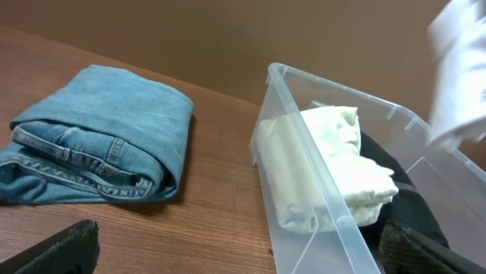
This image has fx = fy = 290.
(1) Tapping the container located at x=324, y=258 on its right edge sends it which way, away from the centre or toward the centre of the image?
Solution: Toward the centre
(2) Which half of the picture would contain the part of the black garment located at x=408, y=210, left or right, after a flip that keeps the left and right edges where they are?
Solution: Right
